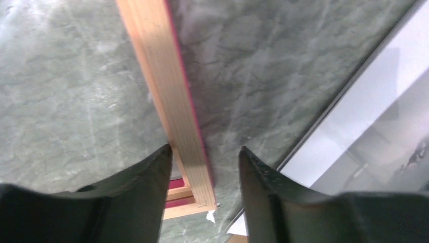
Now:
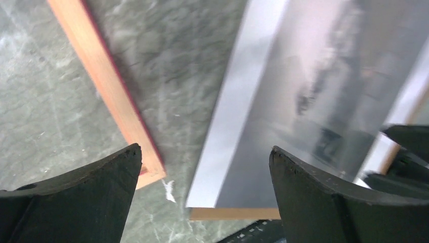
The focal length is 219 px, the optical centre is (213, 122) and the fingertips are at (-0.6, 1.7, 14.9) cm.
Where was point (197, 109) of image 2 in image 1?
[278, 134]
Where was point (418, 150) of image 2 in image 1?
out of view
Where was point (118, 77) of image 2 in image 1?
[182, 78]
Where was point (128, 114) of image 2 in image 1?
[186, 127]
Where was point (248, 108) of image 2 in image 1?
[347, 148]
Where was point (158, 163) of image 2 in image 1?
[209, 191]
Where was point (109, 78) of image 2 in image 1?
[169, 77]
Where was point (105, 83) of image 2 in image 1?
[163, 83]
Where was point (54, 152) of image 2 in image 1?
[84, 156]
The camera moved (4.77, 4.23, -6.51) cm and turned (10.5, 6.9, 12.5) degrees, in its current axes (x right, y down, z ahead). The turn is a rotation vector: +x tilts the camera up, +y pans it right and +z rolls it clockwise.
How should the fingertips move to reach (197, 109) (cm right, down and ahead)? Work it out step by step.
Match in image 1: (278, 134)
Lens distortion: small
Without the rotation = (278, 134) rotated by (-10.5, -6.9, -12.5) degrees = (257, 162)
Disparity in x = 257 - 197 = 60 px
Pixels from centre = 257 - 213 = 44 px
Depth = (focal length * move right - pixels from centre * move ahead) / disparity = (219 * 4.77 - 44 * (-6.51)) / 60 = (1044.63 - (-286.44)) / 60 = 1331.07 / 60 = 22.2 cm
Right of the camera = (x - centre x) * depth / focal length = (197 - 213) * 22.2 / 219 = -1.6 cm
Down from the camera = (y - centre y) * depth / focal length = (109 - 122) * 22.2 / 219 = -1.3 cm
From the fingertips = (right, down, depth) - fingertips = (-1.6, -1.3, 22.2) - (-0.6, 1.7, 14.9) = (-1.0, -3.0, 7.3) cm
Between the fingers? no
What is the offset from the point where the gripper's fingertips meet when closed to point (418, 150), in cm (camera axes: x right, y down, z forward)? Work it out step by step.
Match in image 1: out of view, so can't triangulate
Estimated depth ≈ 21.1 cm
Right of the camera ≈ 20.0 cm
Down from the camera ≈ 2.7 cm
From the fingertips = (right, down, depth) - fingertips = (20.0, 2.7, 21.1) - (-0.6, 1.7, 14.9) = (20.6, 1.0, 6.2) cm
Between the fingers? no
